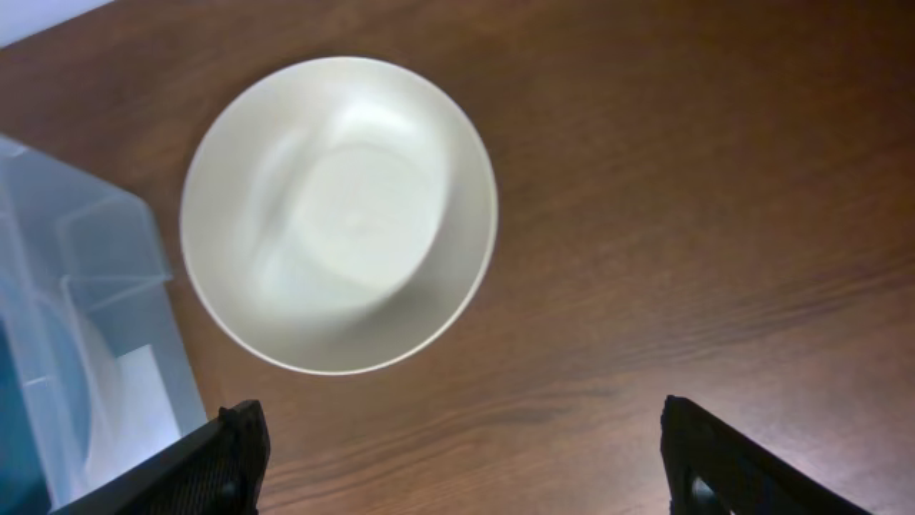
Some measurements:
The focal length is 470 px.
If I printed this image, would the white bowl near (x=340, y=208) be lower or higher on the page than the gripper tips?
higher
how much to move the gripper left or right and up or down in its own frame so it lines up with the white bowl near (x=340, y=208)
left by 84 millimetres, then down by 39 millimetres
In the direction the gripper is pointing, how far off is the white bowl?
253 millimetres
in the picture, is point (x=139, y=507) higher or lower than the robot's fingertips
lower
